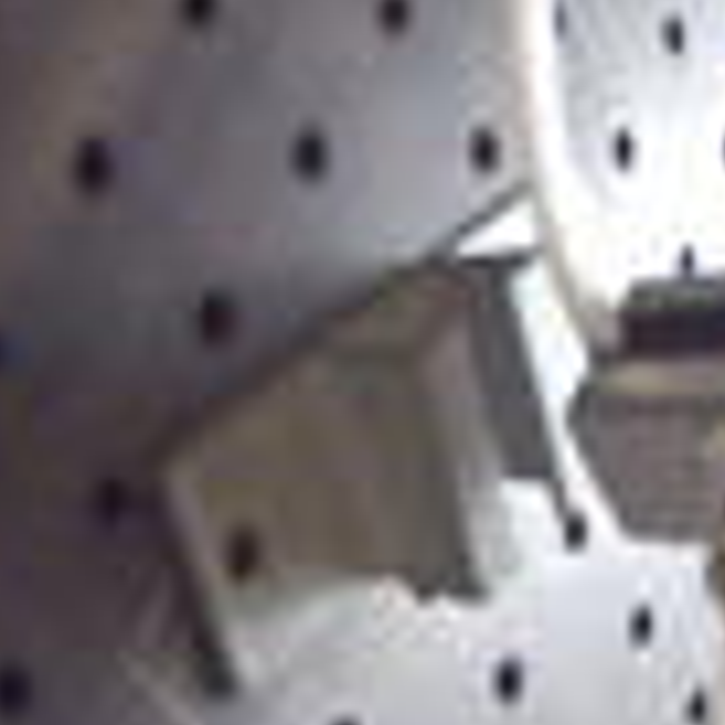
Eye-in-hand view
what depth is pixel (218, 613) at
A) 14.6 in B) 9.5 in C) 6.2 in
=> C
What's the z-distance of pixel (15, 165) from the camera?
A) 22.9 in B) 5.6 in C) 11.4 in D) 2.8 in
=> B
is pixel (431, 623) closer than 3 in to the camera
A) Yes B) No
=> B
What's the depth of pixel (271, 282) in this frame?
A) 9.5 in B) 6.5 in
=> B
